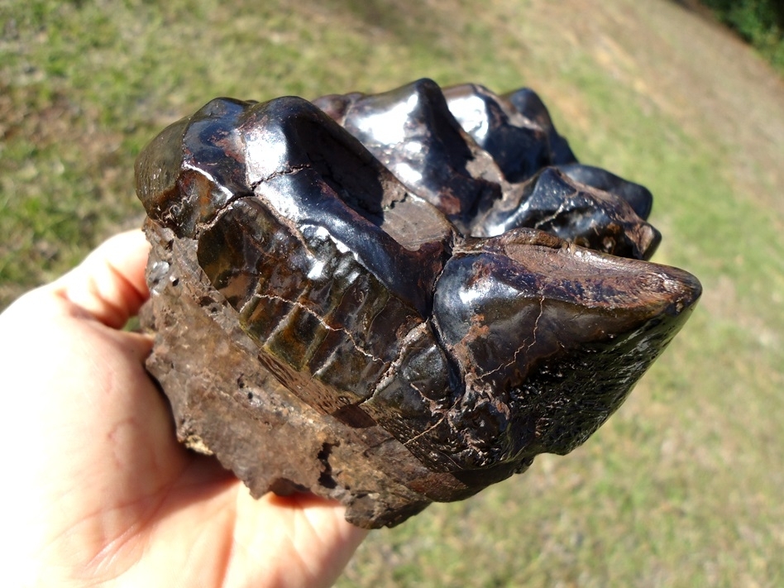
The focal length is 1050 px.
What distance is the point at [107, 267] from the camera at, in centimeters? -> 27.8
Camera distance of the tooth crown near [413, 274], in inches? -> 8.1
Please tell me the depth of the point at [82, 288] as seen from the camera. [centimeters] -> 27.4
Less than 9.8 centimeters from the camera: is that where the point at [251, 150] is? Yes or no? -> no
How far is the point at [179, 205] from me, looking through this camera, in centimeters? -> 21.0
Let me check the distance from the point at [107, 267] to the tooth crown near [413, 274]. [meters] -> 0.108
